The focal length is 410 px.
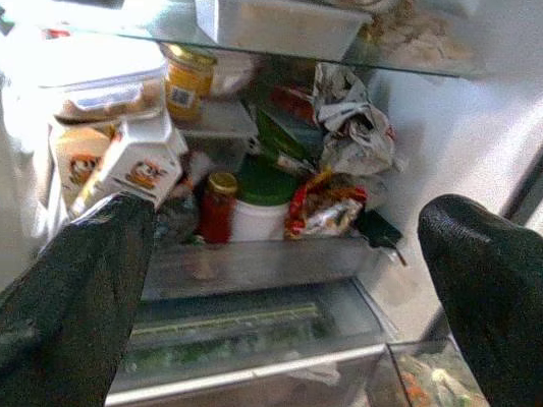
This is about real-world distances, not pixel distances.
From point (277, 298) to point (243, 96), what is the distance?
0.302m

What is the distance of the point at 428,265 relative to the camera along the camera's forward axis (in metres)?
0.101

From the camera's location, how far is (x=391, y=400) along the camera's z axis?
45.6 centimetres

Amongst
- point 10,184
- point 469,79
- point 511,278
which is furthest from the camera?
point 469,79

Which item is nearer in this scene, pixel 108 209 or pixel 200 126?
pixel 108 209

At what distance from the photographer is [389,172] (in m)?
0.602

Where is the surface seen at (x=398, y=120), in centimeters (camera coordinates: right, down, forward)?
(17.9, -11.8, 58.0)

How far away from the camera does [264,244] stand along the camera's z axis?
554mm

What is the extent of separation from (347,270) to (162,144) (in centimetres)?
36.7

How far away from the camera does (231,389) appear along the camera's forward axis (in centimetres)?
51.9

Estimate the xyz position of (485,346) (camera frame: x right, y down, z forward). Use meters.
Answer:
(0.040, 0.027, 0.079)

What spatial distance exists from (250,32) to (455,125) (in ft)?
0.938

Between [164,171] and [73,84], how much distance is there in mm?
122

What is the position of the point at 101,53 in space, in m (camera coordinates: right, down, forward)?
(-0.172, -0.151, 0.400)

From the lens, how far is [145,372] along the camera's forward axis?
49.4 cm

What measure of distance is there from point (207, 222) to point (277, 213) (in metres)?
0.093

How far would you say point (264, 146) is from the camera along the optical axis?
52.3cm

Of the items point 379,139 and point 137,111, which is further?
point 379,139

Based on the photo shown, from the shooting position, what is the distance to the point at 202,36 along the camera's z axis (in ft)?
1.225

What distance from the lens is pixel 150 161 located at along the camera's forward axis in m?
0.427

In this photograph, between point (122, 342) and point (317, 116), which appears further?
point (317, 116)

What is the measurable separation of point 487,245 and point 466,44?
1.552 feet

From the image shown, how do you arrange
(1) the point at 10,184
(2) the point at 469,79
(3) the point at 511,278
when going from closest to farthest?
(3) the point at 511,278 → (1) the point at 10,184 → (2) the point at 469,79
